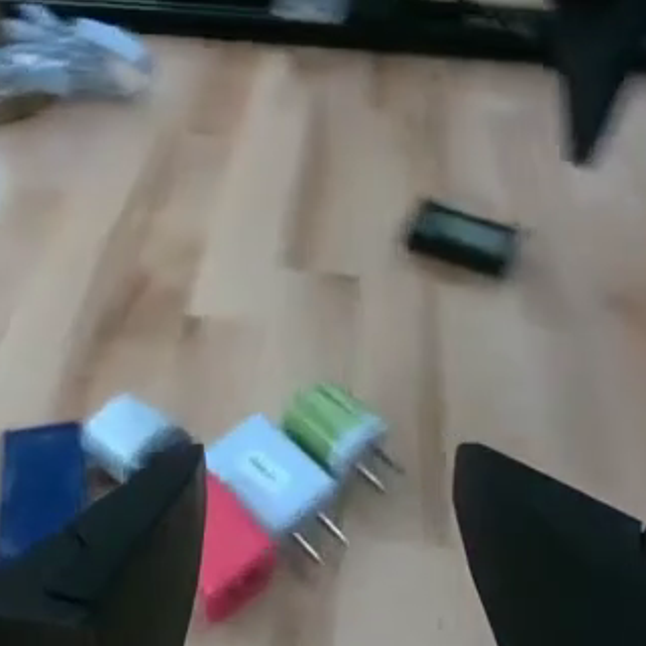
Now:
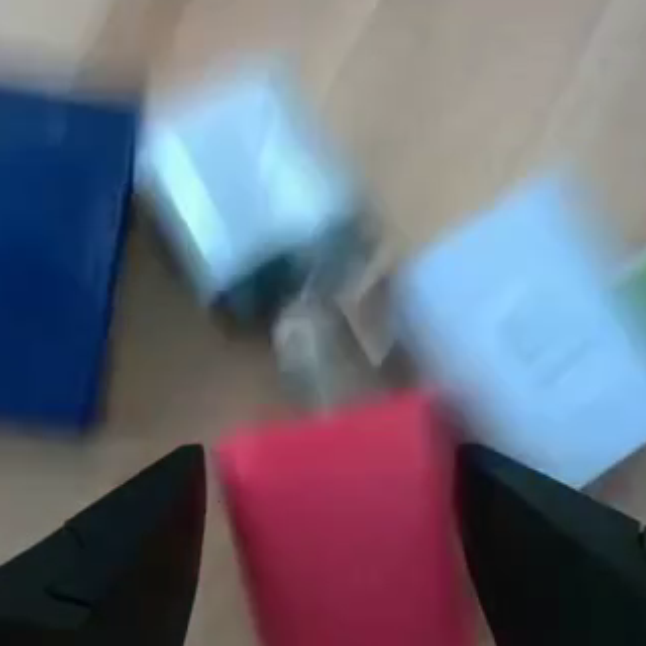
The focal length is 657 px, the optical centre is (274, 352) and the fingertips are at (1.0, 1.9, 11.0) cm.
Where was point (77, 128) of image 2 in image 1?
[56, 433]
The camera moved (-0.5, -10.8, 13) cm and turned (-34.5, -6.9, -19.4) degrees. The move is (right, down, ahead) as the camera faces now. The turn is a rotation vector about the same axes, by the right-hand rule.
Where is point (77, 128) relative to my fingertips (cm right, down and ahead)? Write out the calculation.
Match in image 1: (56, 433)
Lens distortion: small
With the camera's turn undone = (56, 433) rotated by (34.5, 6.9, 19.4) degrees = (174, -55)
Parallax in y = -55 - 128 = -183 px
Pixels from centre = -55 - 352 = -407 px
Depth = (focal length · move down - pixels from centre · move ahead) / parallax = (657 · (-10.8) - (-407) · 13) / (-183) = (-7095.6 - (-5291)) / (-183) = -1804.6 / (-183) = 9.9 cm
Right of the camera = (x - centre x) · depth / focal length = (77 - 274) · 9.9 / 657 = -3.0 cm
Down from the camera = (y - centre y) · depth / focal length = (128 - 352) · 9.9 / 657 = -3.4 cm
Offset = (right, down, depth) - fingertips = (-3.0, -3.4, 9.9) - (1.0, 1.9, 11.0) = (-4.0, -5.3, -1.1) cm
If I closed now, would that point be between the fingertips? no
